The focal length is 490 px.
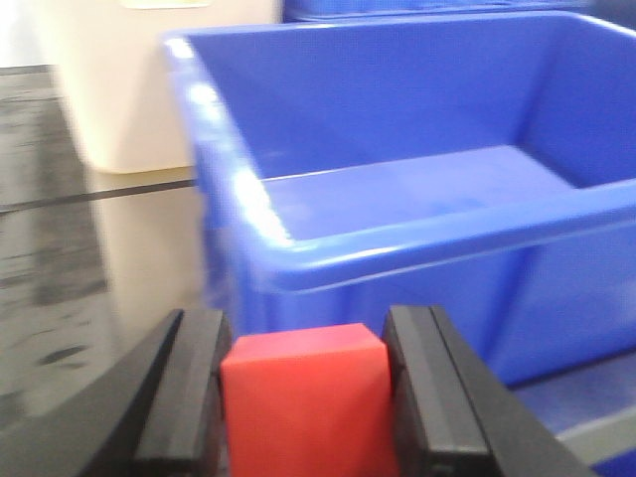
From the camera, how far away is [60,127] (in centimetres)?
66.6

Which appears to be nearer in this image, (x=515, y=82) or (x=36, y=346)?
(x=36, y=346)

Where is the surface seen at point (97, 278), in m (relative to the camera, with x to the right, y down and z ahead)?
(-0.182, 0.054, 0.429)

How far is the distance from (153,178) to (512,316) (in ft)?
1.368

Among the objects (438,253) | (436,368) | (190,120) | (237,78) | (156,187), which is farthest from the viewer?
(156,187)

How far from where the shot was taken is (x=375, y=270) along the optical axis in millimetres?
213

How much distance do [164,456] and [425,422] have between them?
3.9cm

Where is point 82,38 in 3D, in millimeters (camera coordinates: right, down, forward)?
(-211, -167, 465)

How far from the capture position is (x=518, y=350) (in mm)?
315

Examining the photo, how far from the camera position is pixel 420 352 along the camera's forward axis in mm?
92

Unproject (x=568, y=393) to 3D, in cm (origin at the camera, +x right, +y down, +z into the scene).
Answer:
(17.4, 11.8, 33.0)

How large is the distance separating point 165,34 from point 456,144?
37.6 centimetres

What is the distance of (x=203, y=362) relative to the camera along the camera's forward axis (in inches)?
3.60

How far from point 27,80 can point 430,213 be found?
681 mm

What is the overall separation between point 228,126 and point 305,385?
0.228 m

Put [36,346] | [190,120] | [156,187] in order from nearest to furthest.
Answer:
1. [190,120]
2. [36,346]
3. [156,187]

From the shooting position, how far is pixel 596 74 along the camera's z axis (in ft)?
1.823

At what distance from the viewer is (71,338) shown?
1.230 feet

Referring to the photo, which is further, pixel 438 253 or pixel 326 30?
pixel 326 30

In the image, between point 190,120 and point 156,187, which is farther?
point 156,187

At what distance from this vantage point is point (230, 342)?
118 millimetres

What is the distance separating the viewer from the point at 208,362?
0.300 feet

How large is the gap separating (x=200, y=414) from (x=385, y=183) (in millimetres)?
506
